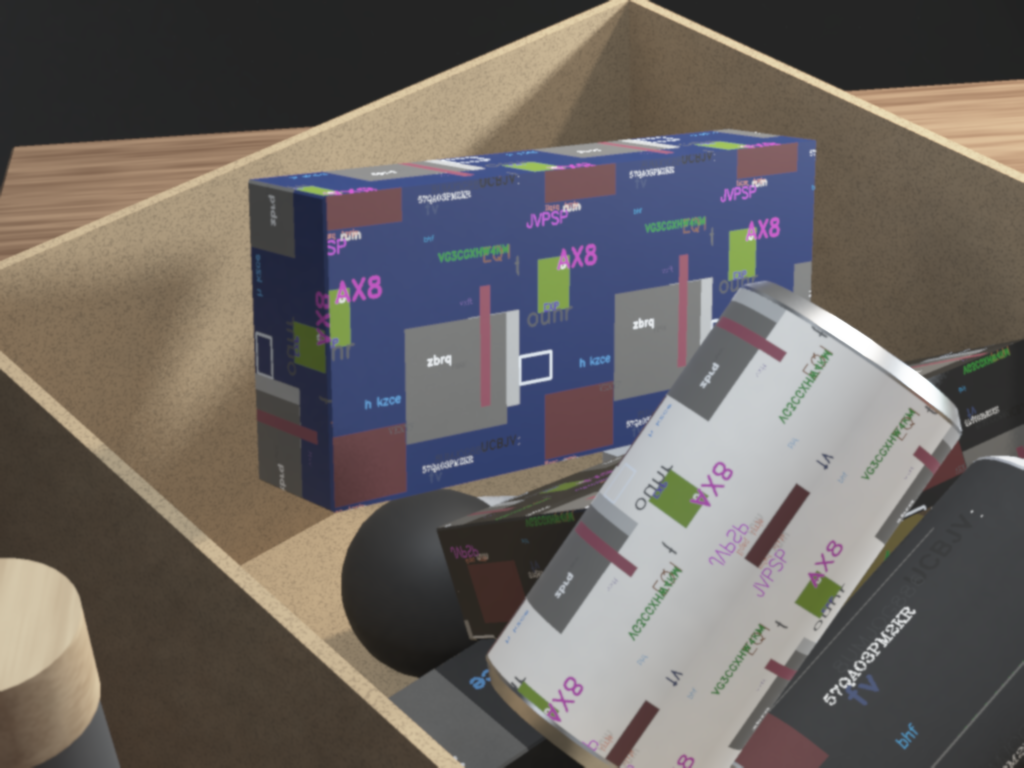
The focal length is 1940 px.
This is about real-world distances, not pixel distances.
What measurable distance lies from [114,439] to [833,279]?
10.57 inches

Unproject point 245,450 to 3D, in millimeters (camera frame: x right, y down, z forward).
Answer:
(-99, 25, 718)

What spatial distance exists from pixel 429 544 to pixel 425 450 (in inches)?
4.85

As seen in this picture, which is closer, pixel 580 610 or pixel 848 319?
pixel 580 610

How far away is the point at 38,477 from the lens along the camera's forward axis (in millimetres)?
584

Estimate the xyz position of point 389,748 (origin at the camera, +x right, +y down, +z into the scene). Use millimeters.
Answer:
(-29, 86, 457)

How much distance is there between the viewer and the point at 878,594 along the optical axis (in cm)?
52.8

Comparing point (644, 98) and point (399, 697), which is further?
point (644, 98)

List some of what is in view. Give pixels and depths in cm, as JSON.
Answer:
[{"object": "box", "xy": [502, 302], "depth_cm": 53.9}]

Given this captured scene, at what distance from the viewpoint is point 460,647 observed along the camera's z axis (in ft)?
2.142

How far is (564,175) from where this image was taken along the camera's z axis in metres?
0.544

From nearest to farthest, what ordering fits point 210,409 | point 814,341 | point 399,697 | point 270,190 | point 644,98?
point 814,341
point 270,190
point 399,697
point 210,409
point 644,98

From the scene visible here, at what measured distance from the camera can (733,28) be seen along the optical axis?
115.96 inches

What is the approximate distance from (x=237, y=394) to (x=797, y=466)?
0.980ft

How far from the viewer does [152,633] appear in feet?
1.843

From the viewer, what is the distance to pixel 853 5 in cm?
299.1

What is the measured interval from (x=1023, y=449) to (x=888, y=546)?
0.061 meters

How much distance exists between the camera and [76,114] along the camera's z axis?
281.4 centimetres
